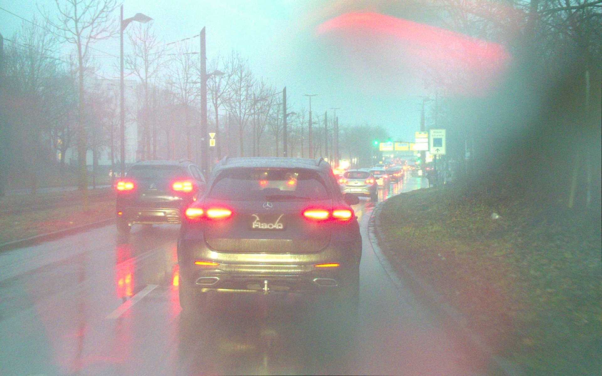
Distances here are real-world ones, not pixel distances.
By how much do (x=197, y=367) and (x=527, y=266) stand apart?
5422 mm

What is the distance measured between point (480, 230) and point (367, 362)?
11637mm

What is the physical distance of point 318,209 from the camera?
1002 centimetres

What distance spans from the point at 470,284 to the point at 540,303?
223 centimetres

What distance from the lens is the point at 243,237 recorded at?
9983 millimetres

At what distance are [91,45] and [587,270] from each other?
2069 centimetres

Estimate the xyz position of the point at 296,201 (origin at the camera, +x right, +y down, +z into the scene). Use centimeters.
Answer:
(-2, 16, 1003)

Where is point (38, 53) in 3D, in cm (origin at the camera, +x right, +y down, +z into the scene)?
(-1470, -731, 6051)

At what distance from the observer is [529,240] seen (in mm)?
15863

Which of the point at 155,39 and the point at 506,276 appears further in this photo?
the point at 155,39

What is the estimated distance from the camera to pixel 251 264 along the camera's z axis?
32.7 feet

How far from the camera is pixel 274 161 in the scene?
1001 cm

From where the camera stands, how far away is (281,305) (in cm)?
996

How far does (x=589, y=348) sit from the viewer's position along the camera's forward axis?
7880mm

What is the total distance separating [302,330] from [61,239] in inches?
483

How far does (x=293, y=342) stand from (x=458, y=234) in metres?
11.1

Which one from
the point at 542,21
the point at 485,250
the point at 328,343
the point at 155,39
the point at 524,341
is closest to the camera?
the point at 524,341

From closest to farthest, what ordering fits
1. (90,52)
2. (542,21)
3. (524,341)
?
(524,341) → (542,21) → (90,52)

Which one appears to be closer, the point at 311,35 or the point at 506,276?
the point at 311,35

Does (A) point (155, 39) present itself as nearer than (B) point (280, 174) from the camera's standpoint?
No

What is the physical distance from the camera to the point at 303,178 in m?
10.0

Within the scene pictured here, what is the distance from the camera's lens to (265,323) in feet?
32.6

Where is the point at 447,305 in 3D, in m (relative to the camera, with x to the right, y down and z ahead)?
(1.43, 1.16, 10.33)
